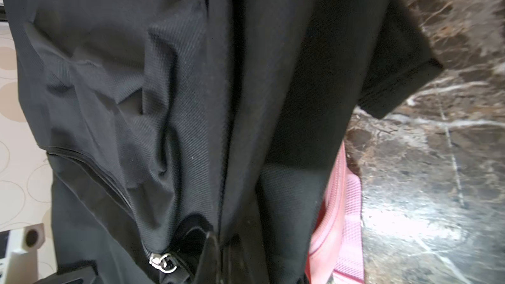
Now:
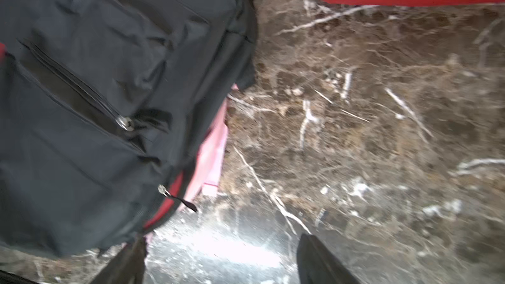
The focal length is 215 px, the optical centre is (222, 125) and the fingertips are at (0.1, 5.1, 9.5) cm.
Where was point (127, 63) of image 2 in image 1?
[130, 147]
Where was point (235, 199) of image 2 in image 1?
out of view
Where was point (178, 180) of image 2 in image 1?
out of view
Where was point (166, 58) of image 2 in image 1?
[164, 125]
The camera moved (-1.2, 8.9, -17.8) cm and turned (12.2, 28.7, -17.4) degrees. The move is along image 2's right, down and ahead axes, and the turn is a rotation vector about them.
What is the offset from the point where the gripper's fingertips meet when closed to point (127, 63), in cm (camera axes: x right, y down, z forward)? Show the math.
Same point in image 1: (130, 147)
Lens distortion: small
Corrected for the turn = (130, 147) rotated by (-12.2, -28.7, 17.4) degrees = (-73, 151)
Disparity in x = -73 - 127 = -200 px
Pixels from centre = -73 - 222 = -295 px
Depth = (focal length * move right - pixels from centre * move ahead) / disparity = (215 * (-1.2) - (-295) * (-17.8)) / (-200) = (-258 - 5251) / (-200) = -5509 / (-200) = 27.5 cm
Right of the camera ~ -12.3 cm
Down from the camera ~ -7.5 cm
Offset = (right, down, depth) - fingertips = (-12.3, -7.5, 27.5) - (0.1, 5.1, 9.5) = (-12.4, -12.6, 18.0) cm
If I closed now, would that point be between the fingertips? no
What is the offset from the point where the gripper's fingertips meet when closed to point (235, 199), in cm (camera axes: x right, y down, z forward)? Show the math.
Same point in image 1: out of view, so can't triangulate
Estimated depth ~ 35.4 cm
Right of the camera ~ 2.1 cm
Down from the camera ~ 11.3 cm
Offset = (right, down, depth) - fingertips = (2.1, 11.3, 35.4) - (0.1, 5.1, 9.5) = (2.0, 6.2, 25.9) cm
If I closed now, would that point be between the fingertips? no
